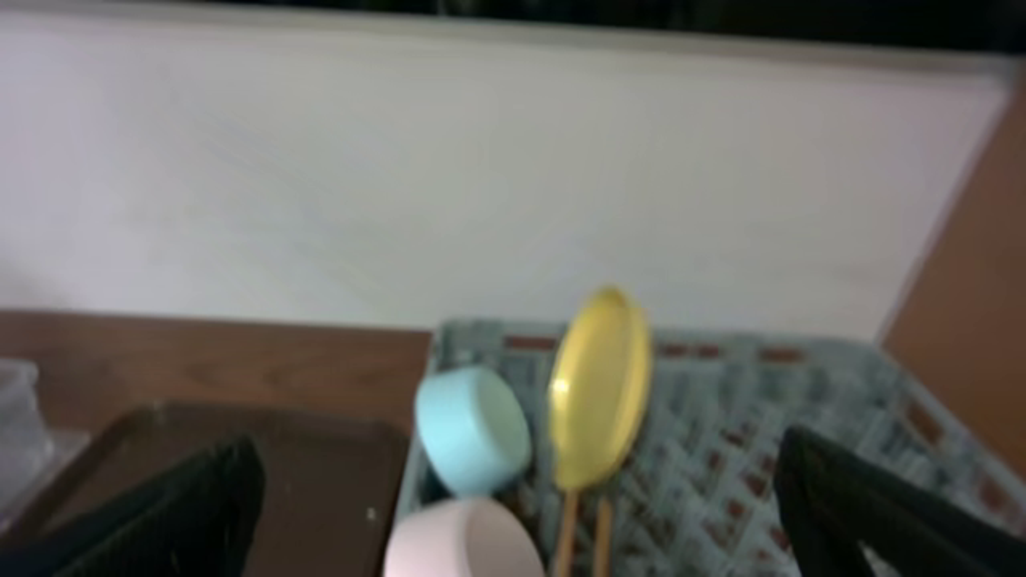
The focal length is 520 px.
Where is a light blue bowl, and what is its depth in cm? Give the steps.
Pixel: (472, 423)
Opposite edges: (450, 372), (496, 487)
Span in the image = sqrt((496 - 450)^2 + (487 - 372)^2) = 124 px
Actual span ≈ 10.0 cm
Distance from the camera = focal length * actual span / span in the image = 520 * 10.0 / 124 = 41.9 cm
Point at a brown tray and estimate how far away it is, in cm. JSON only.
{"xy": [332, 457], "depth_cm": 51.2}
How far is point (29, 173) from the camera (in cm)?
60.2
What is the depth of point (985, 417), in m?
0.542
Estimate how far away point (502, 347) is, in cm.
57.3
